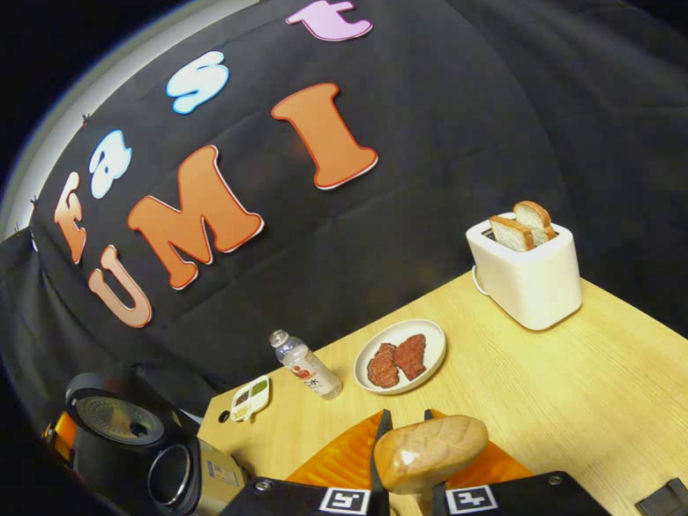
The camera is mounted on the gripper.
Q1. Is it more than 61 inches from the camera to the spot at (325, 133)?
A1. Nope.

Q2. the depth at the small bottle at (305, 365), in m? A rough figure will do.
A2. 0.49 meters.

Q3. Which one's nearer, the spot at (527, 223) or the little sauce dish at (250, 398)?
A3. The spot at (527, 223).

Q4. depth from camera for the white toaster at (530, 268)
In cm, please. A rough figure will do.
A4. 32 centimeters.

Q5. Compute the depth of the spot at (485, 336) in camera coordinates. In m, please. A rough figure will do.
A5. 0.44 meters.

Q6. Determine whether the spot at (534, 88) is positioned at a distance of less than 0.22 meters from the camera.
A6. Nope.

